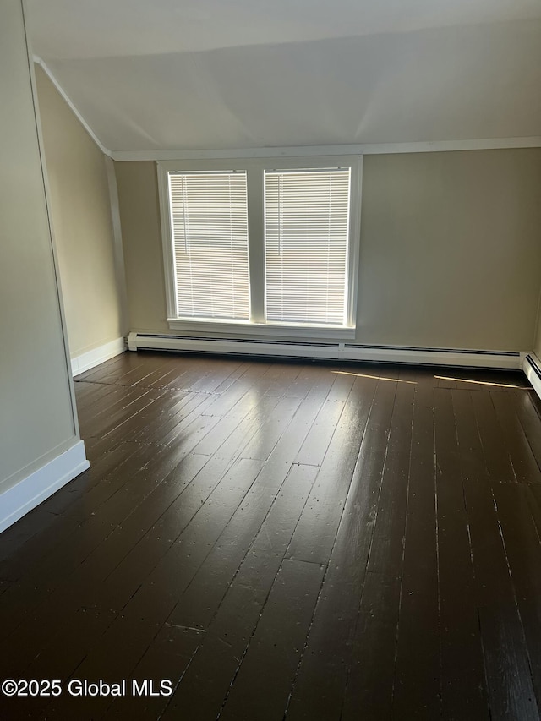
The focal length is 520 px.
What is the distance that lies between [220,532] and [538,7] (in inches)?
123

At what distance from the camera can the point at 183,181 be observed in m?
4.54

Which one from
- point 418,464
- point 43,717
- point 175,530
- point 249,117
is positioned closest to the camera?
point 43,717

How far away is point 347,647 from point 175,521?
95cm

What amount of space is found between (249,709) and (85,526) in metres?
1.14

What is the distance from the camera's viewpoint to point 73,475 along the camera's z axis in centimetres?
264

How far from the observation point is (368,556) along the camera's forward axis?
205 cm

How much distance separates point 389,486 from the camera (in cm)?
256

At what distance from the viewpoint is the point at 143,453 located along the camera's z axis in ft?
9.58

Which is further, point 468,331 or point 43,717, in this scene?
point 468,331

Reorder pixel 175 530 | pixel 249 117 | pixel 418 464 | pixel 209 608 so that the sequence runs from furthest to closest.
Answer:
1. pixel 249 117
2. pixel 418 464
3. pixel 175 530
4. pixel 209 608

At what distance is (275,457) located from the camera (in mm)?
2857

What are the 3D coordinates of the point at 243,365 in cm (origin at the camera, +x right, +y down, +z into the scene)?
(-23, 4, 452)

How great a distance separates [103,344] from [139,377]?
2.28ft

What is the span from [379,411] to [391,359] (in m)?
1.08

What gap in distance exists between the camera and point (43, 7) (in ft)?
9.61

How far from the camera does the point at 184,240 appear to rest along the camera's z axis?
4.68 metres

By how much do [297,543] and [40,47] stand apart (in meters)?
3.52

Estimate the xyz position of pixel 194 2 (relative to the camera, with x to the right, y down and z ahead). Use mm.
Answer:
(-408, -1934, 2801)

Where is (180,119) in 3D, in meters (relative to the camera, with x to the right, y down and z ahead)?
(-0.70, -1.88, 4.06)

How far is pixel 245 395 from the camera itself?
12.5 ft

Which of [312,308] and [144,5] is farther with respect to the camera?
[312,308]

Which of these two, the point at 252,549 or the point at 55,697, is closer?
the point at 55,697
